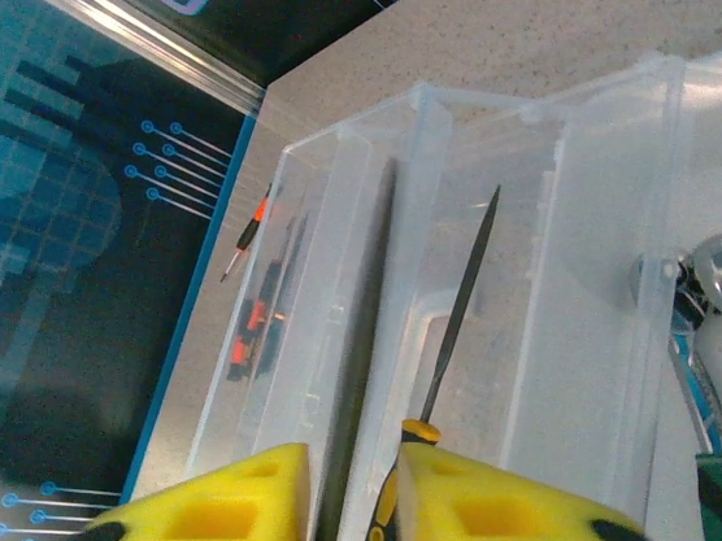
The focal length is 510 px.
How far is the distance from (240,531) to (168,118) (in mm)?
798

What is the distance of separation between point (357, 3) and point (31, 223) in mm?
502

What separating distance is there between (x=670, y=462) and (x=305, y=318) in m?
0.17

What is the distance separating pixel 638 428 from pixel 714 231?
0.10 m

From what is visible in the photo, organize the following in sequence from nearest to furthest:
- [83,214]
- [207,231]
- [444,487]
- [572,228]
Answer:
1. [444,487]
2. [572,228]
3. [83,214]
4. [207,231]

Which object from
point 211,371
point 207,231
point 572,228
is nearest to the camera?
point 572,228

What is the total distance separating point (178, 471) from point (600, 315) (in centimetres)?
50.1

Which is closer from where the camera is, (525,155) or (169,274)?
(525,155)

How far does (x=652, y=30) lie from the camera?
298mm

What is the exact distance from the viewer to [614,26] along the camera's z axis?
1.045 ft

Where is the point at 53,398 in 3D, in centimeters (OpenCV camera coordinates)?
(-41.6, 17.4, 66.8)

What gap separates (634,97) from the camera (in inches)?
7.51

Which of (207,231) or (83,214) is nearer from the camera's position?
(83,214)

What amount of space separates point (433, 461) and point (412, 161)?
16.1 cm

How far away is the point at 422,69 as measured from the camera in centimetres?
47.0

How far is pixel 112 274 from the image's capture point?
2.346 feet

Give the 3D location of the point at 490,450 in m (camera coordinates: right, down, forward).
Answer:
(0.071, 0.099, 0.279)

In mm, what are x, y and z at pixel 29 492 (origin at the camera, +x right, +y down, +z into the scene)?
(-440, 294, 648)

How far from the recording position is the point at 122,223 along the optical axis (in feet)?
2.38

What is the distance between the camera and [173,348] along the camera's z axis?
2.454 feet

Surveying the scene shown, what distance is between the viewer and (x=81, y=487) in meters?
0.69

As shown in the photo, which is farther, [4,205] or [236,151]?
[236,151]

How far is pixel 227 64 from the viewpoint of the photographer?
2.572 feet
